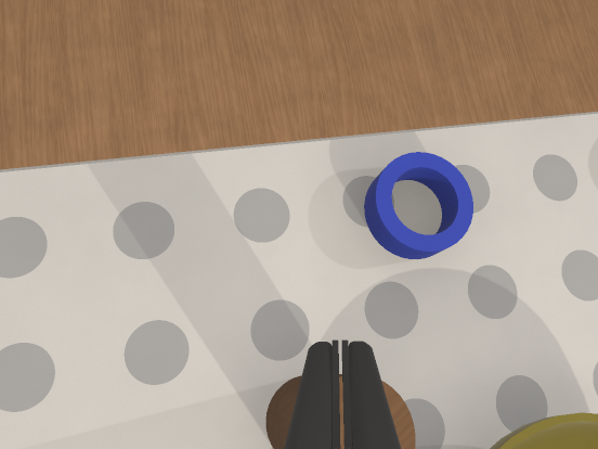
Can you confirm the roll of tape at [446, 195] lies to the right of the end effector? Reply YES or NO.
YES.
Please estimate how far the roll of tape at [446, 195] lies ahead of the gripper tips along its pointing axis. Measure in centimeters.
16.3 centimeters.
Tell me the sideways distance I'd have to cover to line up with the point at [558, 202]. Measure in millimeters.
Right by 115 millimeters.
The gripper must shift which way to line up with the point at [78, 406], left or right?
Left.
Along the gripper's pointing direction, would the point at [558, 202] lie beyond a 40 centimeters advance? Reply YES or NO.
NO.
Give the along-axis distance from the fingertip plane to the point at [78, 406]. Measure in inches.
3.5 inches.
